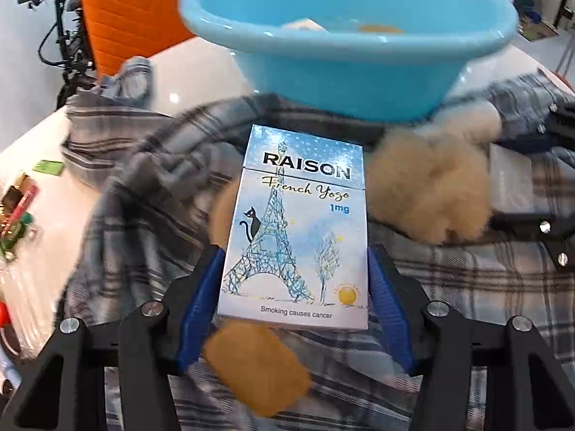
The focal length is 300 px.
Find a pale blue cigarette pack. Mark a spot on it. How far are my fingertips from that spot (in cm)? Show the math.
Where the fingertips would meet: at (294, 251), depth ≈ 13.1 cm
Pale blue cigarette pack: at (295, 264), depth ≈ 10.7 cm
Forward = object depth - fingertip depth = 10.7 - 13.1 = -2.4 cm
Right of the fingertips ≈ 0.1 cm
Down from the fingertips ≈ -0.1 cm
Total distance = √(forward² + right² + down²) = √((-2.4)² + 0.1² + (-0.1)²) = 2.4 cm
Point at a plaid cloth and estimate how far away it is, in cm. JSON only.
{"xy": [147, 234], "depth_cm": 19.2}
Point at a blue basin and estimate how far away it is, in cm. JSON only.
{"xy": [453, 18], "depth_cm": 26.4}
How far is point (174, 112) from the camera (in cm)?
30.6
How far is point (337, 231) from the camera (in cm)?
11.9
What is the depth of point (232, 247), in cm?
10.6
